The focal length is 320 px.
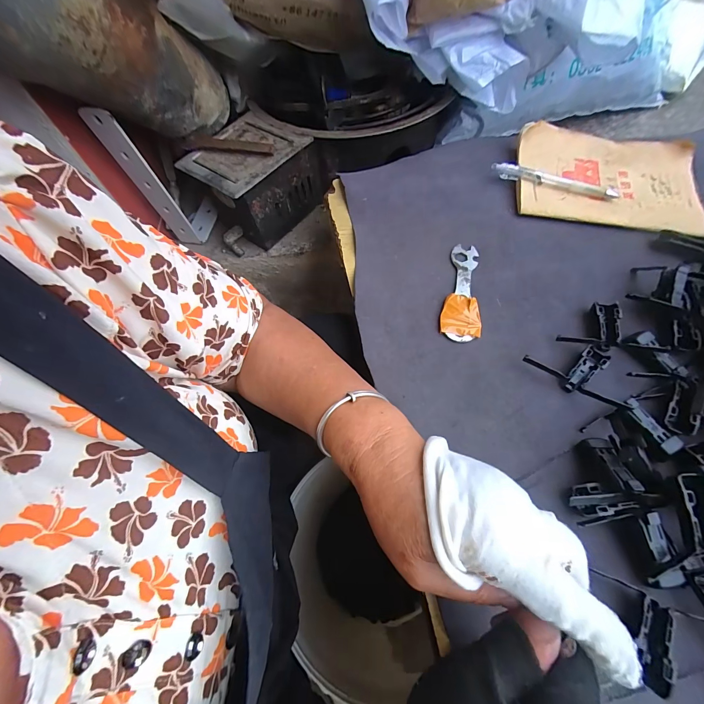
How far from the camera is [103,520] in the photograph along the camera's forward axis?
156 millimetres

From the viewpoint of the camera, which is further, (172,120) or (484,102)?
(484,102)

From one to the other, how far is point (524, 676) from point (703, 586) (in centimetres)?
16.4

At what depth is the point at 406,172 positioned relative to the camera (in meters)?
0.423

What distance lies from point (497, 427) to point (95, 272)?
11.49 inches

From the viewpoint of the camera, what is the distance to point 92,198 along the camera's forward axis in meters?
0.165

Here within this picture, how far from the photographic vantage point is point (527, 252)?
360mm

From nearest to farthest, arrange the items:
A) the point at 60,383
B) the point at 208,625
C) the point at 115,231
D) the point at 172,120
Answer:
the point at 60,383 → the point at 115,231 → the point at 208,625 → the point at 172,120

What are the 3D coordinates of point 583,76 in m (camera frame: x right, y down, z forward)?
(0.358, -0.427, 0.499)

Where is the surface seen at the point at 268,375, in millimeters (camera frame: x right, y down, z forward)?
(-66, 18, 254)

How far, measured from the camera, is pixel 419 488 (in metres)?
0.173

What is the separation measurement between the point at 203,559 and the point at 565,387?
0.309m

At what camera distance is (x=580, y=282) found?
33.6cm

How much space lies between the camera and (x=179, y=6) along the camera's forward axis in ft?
1.019

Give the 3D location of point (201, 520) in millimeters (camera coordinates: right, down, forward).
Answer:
(-96, 108, 206)

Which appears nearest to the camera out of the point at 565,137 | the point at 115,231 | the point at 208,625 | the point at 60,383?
the point at 60,383

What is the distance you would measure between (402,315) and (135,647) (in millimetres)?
289

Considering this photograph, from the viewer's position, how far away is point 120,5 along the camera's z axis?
26.3 cm

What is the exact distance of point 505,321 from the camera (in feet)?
1.053

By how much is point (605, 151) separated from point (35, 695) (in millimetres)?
658

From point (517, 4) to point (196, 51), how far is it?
1.257 feet

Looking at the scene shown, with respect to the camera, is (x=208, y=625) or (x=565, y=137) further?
(x=565, y=137)

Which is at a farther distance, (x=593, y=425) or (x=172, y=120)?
(x=172, y=120)
